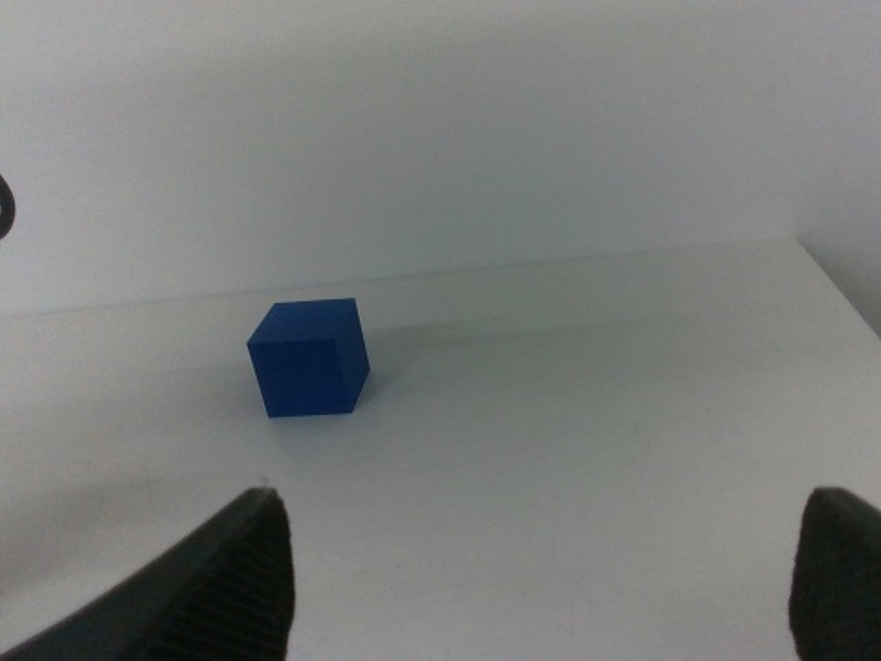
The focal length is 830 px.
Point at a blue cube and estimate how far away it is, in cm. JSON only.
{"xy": [305, 346], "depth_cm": 46.4}
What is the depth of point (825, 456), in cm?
41.6
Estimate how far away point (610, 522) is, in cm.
38.6
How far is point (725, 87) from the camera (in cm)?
60.4
